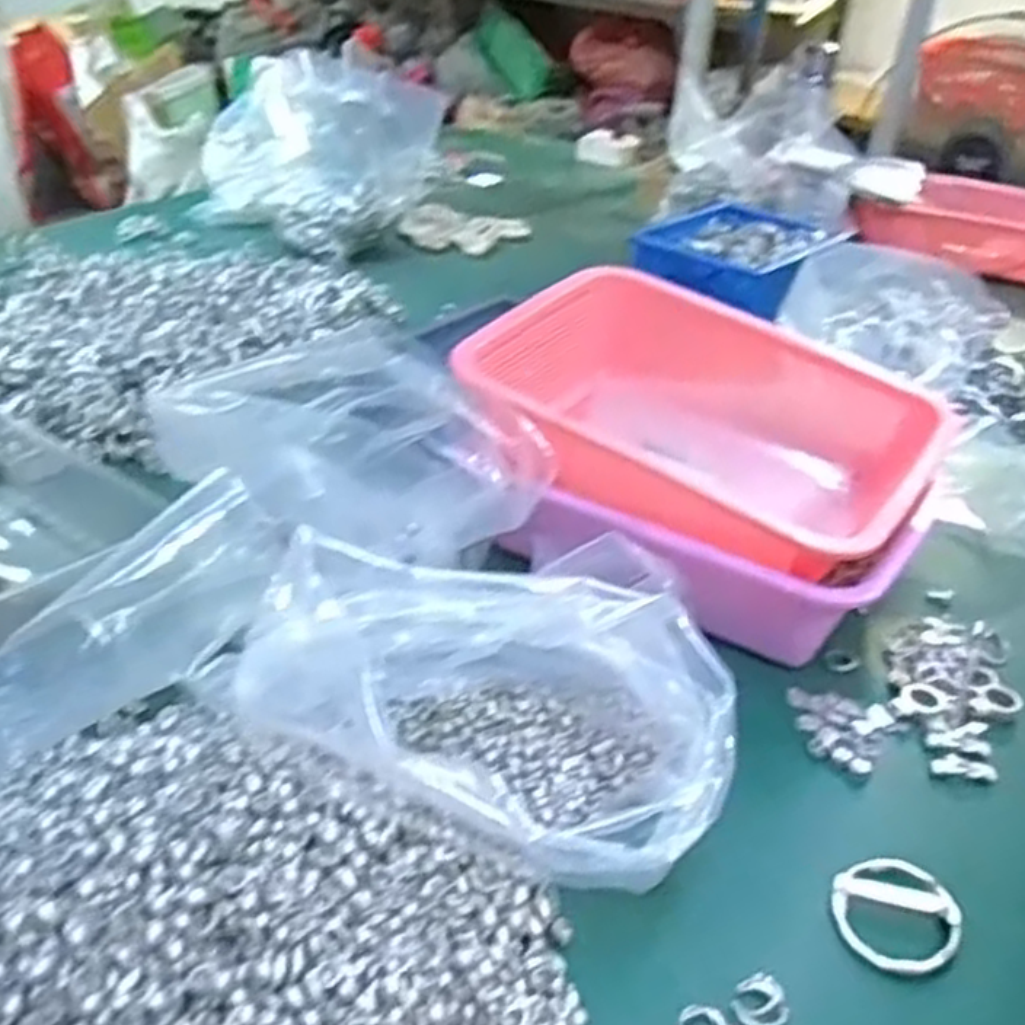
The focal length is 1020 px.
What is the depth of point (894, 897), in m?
0.492
